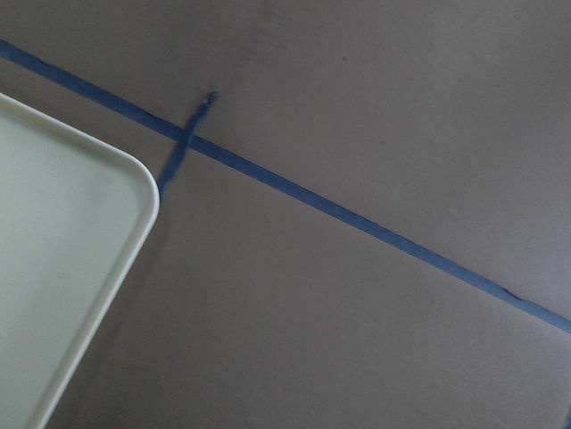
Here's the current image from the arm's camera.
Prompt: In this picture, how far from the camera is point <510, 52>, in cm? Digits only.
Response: 35.8

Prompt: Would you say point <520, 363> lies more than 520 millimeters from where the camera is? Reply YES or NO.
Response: NO

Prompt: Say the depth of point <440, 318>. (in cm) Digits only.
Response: 33.5

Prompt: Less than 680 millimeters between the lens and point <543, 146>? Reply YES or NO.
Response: YES

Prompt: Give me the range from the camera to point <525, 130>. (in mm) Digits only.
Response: 359

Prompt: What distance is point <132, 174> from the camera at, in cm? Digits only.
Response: 27.6

